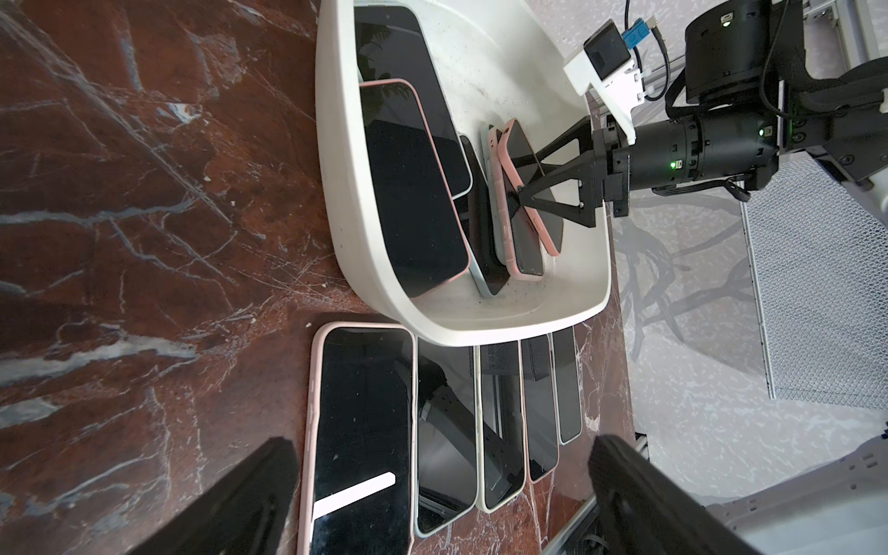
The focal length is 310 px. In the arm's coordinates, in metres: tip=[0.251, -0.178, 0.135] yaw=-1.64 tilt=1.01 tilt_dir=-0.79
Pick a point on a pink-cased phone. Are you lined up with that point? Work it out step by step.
Pink-cased phone: at (312, 411)
Going straight down, the gripper lands at: (286, 405)
Gap right in the picture ≈ 0.012 m
Gap up in the picture ≈ -0.003 m
Picture right, in the arm's axes = (cos(yaw), sin(yaw)) = (cos(-1.64), sin(-1.64)) = (-0.069, -0.998)
Picture up, in the arm's axes = (-sin(yaw), cos(yaw)) = (0.998, -0.069)
Move = gap right × picture right + gap up × picture up = 0.012 × (-0.069, -0.998) + (-0.003) × (0.998, -0.069) = (-0.004, -0.012) m
New position = tip + move = (0.251, -0.178) + (-0.004, -0.012) = (0.247, -0.190) m
Length of the move = √((-0.004)² + (-0.012)²) = 0.013 m
Lined up (within 0.02 m)? 0.013 < 0.02, so yes
